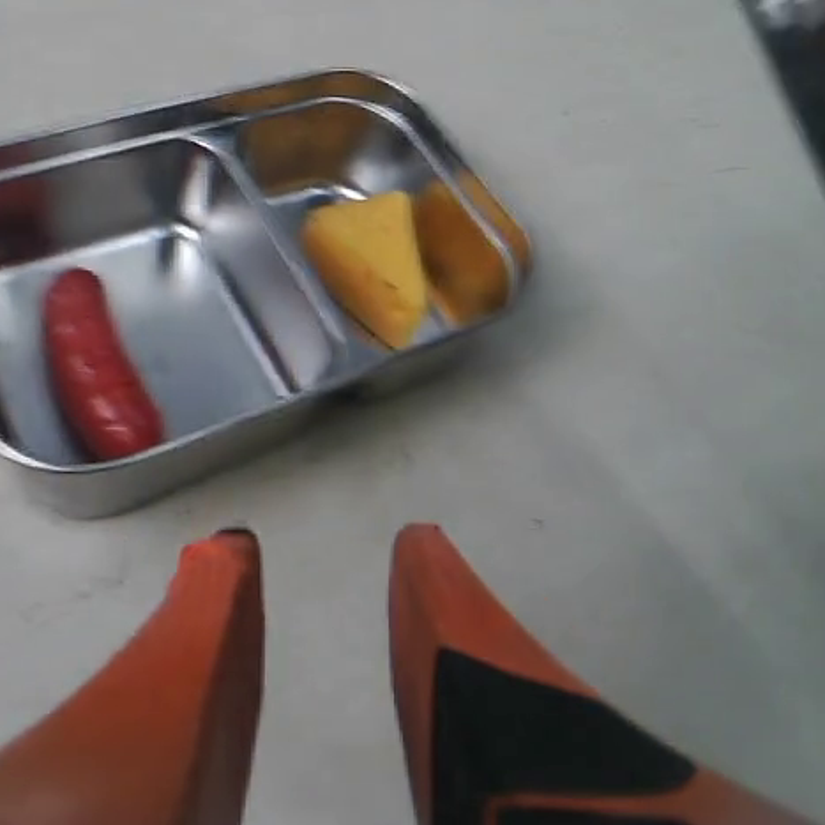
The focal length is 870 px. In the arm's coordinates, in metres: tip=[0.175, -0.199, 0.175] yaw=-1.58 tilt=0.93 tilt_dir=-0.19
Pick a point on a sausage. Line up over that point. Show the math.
Sausage: at (103, 398)
Where the gripper would land: (178, 769)
Error right in the image ≈ -0.040 m
Error up in the image ≈ 0.118 m
Image right, in the arm's axes = (cos(yaw), sin(yaw)) = (cos(-1.58), sin(-1.58)) = (-0.009, -1.000)
Image up, in the arm's axes = (-sin(yaw), cos(yaw)) = (1.000, -0.009)
Move = error right × image right + error up × image up = -0.040 × (-0.009, -1.000) + 0.118 × (1.000, -0.009) = (0.118, 0.039) m
Goal = tip + move = (0.175, -0.199) + (0.118, 0.039) = (0.293, -0.160) m
Distance to move = √(0.118² + 0.039²) = 0.124 m
Lined up before moving (within 0.02 m)? 0.124 ≥ 0.02, so no
